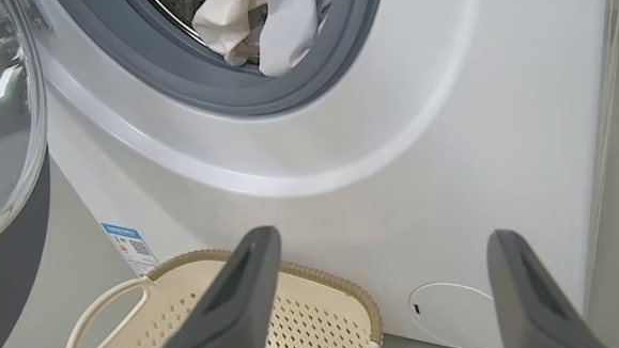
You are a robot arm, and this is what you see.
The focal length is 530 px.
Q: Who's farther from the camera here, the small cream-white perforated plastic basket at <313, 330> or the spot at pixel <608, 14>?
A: small cream-white perforated plastic basket at <313, 330>
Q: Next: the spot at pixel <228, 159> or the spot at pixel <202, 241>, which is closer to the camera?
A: spot at pixel <228, 159>
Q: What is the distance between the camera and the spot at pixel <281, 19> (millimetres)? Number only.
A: 410
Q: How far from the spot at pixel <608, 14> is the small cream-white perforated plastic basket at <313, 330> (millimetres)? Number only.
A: 391
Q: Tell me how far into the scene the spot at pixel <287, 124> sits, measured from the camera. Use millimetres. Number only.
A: 438
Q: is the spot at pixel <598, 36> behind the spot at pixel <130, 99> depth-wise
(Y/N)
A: N.
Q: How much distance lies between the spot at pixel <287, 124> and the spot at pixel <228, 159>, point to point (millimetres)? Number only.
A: 87
